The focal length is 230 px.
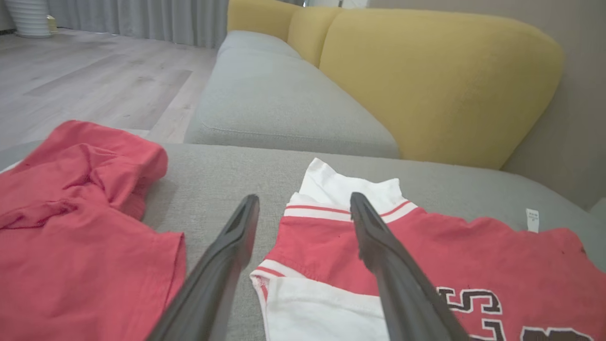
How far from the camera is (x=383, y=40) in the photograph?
823 mm

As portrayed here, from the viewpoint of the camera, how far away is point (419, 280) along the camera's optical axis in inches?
2.56

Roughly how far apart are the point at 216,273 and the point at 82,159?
0.733ft

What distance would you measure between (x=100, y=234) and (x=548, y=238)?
48.8 centimetres

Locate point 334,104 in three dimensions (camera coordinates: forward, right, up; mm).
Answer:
(695, 93, 229)

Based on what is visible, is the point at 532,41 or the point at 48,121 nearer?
the point at 532,41

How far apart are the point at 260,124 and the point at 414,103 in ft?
1.47

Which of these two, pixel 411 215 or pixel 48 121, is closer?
pixel 411 215

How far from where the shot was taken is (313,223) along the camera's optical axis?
233mm

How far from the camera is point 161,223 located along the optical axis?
0.21 metres

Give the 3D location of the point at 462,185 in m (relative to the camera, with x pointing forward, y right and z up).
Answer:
(0.395, 0.275, -0.008)

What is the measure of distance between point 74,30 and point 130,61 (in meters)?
1.63

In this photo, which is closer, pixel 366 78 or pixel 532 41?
pixel 532 41

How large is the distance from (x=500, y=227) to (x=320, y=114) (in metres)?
0.46

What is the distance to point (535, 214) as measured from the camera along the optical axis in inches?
12.30

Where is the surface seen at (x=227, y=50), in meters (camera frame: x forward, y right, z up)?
(1.258, -0.416, 0.719)

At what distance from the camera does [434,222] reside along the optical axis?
10.11 inches

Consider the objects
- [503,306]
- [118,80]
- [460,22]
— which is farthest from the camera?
[118,80]

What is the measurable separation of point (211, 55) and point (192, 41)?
582mm

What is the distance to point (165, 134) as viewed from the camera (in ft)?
3.51

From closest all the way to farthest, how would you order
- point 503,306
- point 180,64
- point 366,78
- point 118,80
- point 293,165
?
point 503,306 → point 293,165 → point 366,78 → point 118,80 → point 180,64

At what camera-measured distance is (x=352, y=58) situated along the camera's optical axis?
1.03 metres

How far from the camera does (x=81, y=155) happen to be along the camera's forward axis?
0.20 meters
